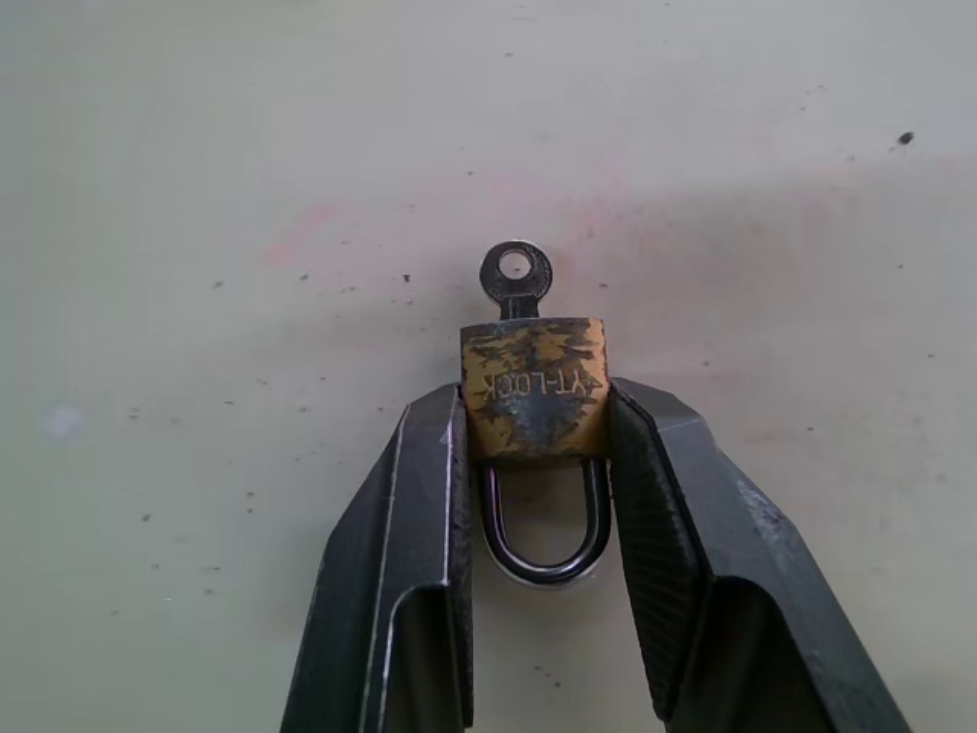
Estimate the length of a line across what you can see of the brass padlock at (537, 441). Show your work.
Physical size ~ 5.7 cm
Edges: (529, 244), (544, 584)
Apparent size = sqrt((544 - 529)**2 + (584 - 244)**2) = 340 px
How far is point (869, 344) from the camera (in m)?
0.113
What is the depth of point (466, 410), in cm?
9.4
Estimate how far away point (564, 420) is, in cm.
9.1
